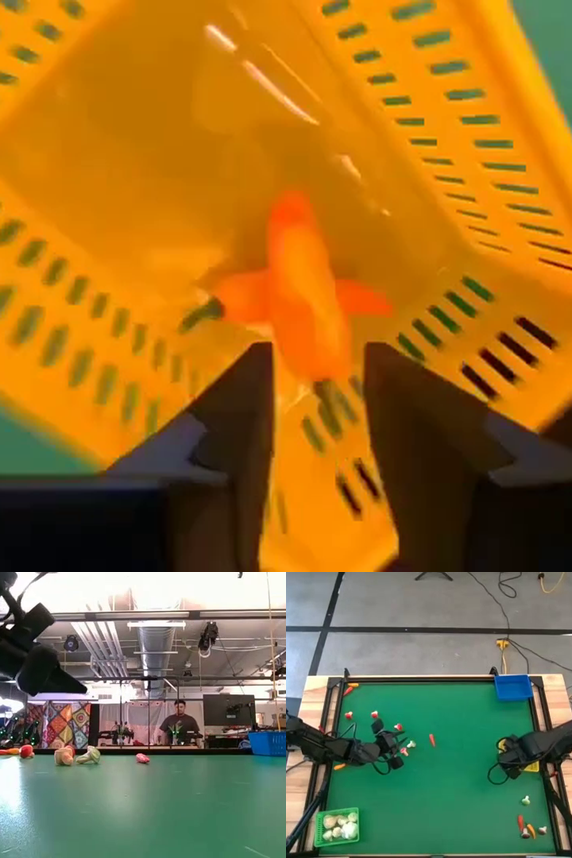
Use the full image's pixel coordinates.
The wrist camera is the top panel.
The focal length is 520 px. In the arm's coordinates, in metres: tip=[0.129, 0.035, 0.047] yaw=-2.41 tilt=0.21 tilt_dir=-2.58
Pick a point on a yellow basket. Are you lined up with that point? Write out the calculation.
Yellow basket: at (173, 175)
Going straight down, the gripper lands at: (305, 323)
Offset right in the image ≈ -0.029 m
Offset up in the image ≈ 0.033 m
Image right, in the arm's axes = (cos(yaw), sin(yaw)) = (cos(-2.41), sin(-2.41)) = (-0.744, -0.668)
Image up, in the arm's axes = (-sin(yaw), cos(yaw)) = (0.668, -0.744)
Move = offset right × image right + offset up × image up = -0.029 × (-0.744, -0.668) + 0.033 × (0.668, -0.744) = (0.044, -0.005) m
New position = tip + move = (0.129, 0.035) + (0.044, -0.005) = (0.173, 0.030) m
Length of the move = √(0.044² + (-0.005)²) = 0.044 m
Lined up (within 0.02 m)? 0.044 ≥ 0.02, so no
